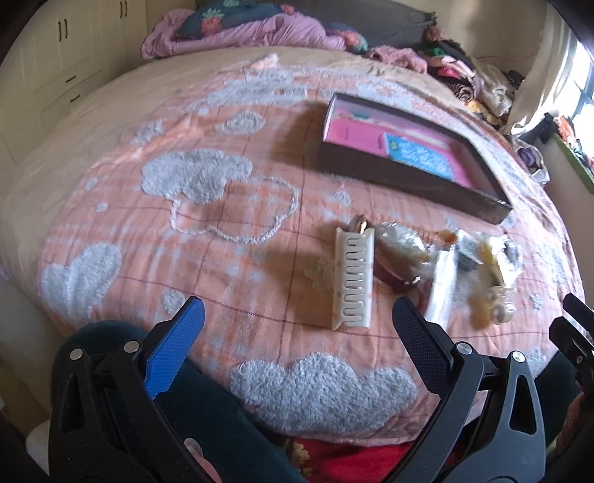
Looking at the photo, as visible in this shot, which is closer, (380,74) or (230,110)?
(230,110)

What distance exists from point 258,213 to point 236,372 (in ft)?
0.467

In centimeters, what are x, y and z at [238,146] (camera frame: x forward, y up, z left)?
(28.2, 11.9, 7.7)

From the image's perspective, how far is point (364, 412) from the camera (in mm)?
143

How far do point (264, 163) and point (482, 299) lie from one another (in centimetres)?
29.9

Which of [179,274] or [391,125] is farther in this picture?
[391,125]

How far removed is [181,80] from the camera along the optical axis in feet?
1.703

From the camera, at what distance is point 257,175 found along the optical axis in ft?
0.801

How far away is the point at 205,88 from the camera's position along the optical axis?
0.437 meters

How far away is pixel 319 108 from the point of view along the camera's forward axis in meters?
0.373

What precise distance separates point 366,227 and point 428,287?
0.252ft

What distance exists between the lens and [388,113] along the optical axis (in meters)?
0.376

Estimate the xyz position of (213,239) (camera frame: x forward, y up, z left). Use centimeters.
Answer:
(19.7, -0.3, 7.5)

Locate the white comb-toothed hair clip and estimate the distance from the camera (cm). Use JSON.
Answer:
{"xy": [353, 279], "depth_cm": 15.5}

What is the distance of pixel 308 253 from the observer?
0.197 metres

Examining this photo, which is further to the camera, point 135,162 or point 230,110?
point 230,110

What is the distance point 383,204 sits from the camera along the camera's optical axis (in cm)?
24.0

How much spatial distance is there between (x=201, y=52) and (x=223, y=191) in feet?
4.435
